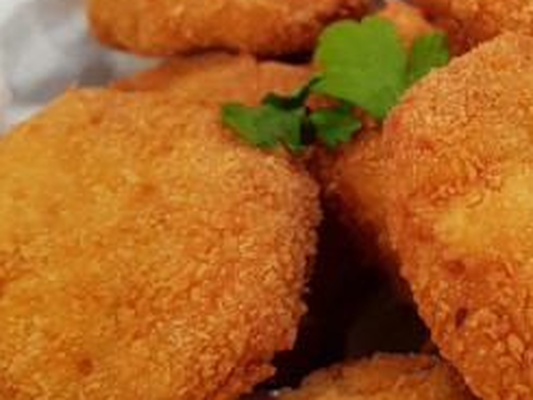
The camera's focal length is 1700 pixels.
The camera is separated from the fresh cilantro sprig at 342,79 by 27.2 cm.
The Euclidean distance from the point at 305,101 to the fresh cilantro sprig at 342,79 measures 1.0 cm.
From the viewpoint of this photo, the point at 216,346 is 24.2 cm away.
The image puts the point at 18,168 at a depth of 26.3 cm.
